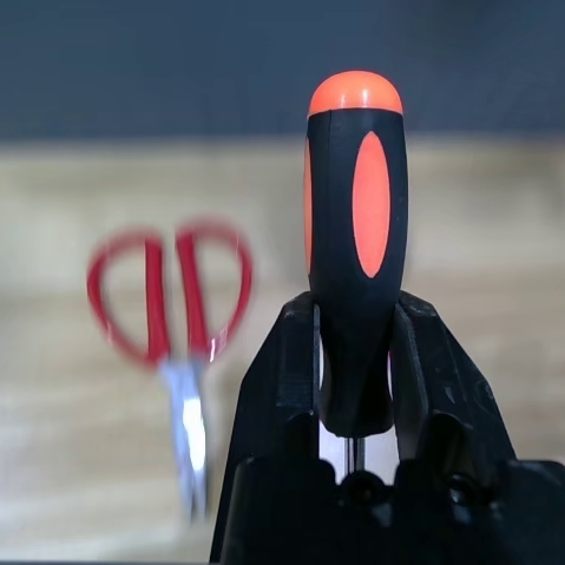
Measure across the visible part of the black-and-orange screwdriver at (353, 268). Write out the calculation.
Actual size ≈ 2.4 cm
Edges: (308, 268), (402, 268)
Size in the image = 402 - 308 = 94 px
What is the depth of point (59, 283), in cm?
26.9
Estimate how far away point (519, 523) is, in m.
0.059
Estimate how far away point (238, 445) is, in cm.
7.8
